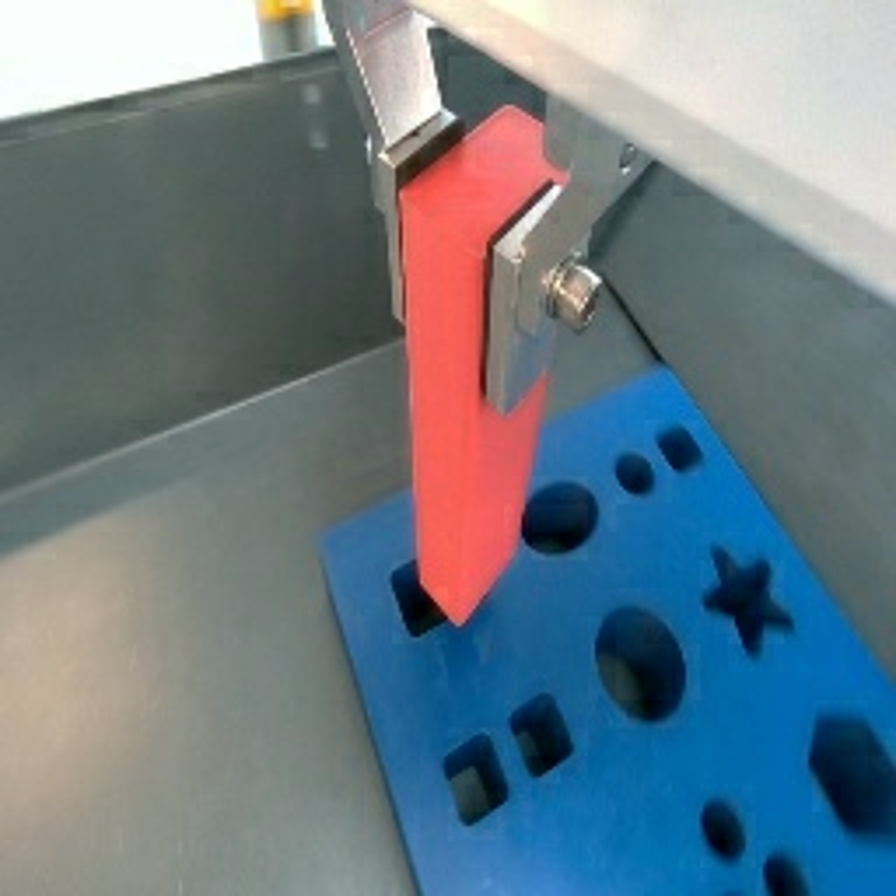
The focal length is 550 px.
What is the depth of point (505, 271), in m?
0.114
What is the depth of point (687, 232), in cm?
40.4
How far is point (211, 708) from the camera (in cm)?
28.5
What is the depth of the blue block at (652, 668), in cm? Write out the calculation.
Physical size ≈ 23.4 cm
Opposite edges: (381, 751), (839, 612)
Apparent size = √((839 - 381)² + (751 - 612)²) = 479 px
Distance = focal length · physical size / apparent size = 550 · 23.4 / 479 = 26.9 cm
